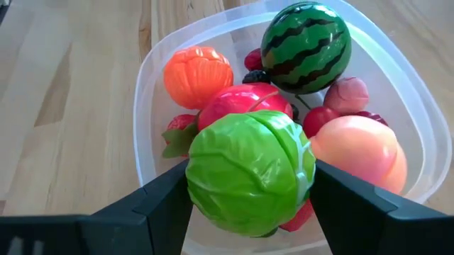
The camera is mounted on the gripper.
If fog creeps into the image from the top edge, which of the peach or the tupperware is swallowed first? The tupperware
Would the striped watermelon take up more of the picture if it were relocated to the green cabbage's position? Yes
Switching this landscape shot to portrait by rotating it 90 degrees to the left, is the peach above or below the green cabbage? Above
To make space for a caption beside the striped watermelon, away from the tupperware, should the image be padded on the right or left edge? Right
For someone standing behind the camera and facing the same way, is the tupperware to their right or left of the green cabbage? Left
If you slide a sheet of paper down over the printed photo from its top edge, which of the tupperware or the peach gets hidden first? The tupperware
